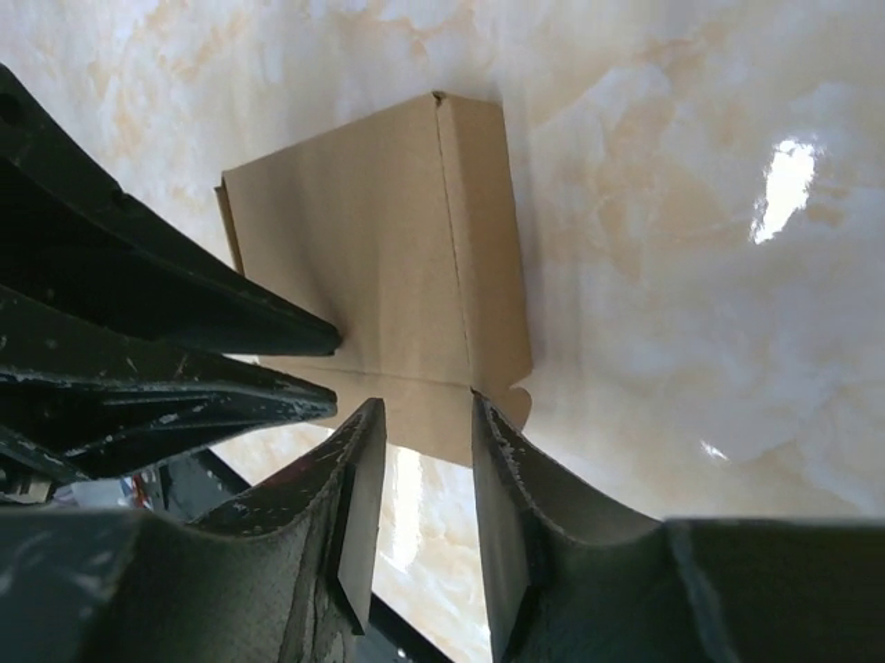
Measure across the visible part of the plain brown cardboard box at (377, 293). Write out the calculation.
Actual size: about 10.6 cm
Opposite edges: (356, 122), (396, 444)
Size in pixels = sqrt((396 - 356)^2 + (444 - 122)^2) = 324 px
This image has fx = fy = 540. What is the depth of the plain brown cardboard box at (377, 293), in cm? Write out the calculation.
Depth = focal length * actual size / size in pixels = 540 * 10.6 / 324 = 17.7 cm
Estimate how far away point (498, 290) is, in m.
0.159
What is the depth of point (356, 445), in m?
0.106
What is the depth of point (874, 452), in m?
0.116
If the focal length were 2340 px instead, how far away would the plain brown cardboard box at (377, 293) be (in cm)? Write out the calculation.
Depth = focal length * actual size / size in pixels = 2340 * 10.6 / 324 = 76.6 cm
